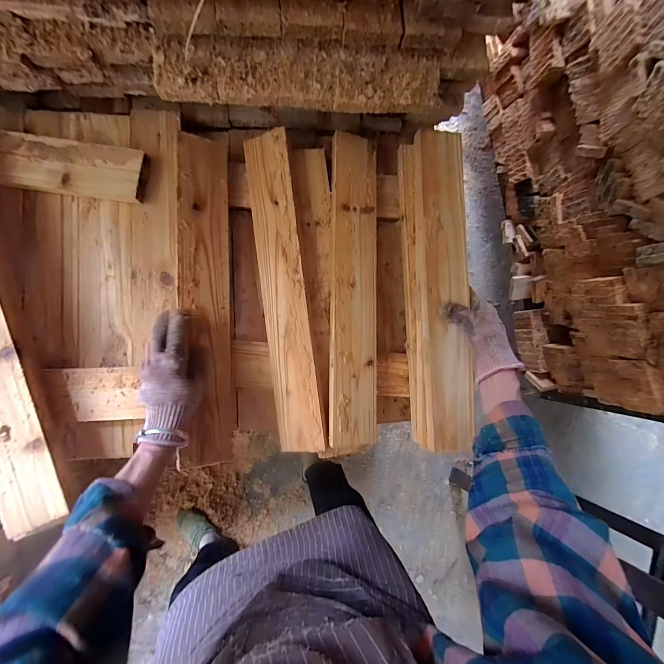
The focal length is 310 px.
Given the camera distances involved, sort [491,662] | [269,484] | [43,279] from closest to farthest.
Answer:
[491,662]
[43,279]
[269,484]

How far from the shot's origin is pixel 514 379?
0.409 m

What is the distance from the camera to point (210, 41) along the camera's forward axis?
0.385m

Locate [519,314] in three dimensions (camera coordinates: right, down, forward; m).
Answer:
(0.597, -0.057, 0.983)

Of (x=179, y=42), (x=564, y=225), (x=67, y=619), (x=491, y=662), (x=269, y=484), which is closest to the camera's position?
(x=491, y=662)

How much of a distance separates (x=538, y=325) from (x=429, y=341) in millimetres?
685

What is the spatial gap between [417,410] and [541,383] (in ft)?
2.168

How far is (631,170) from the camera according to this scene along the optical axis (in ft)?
2.119

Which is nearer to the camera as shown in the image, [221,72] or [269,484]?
[221,72]

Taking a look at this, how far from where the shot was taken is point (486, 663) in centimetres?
17.7

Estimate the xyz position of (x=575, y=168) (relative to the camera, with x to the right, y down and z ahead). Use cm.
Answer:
(61.5, -41.3, 78.1)

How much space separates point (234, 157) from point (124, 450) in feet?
1.617

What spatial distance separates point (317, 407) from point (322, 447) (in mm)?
59

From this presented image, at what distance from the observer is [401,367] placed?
1.702ft

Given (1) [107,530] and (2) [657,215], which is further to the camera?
(2) [657,215]

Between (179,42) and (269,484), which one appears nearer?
(179,42)

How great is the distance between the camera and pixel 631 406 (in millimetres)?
681

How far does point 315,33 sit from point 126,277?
0.404 m

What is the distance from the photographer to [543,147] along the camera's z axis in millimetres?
874

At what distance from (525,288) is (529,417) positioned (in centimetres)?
72.9

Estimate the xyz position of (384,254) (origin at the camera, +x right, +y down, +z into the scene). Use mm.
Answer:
(92, -136, 541)

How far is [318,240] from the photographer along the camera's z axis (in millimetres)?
487

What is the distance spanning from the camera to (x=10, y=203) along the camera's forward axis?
17.17 inches
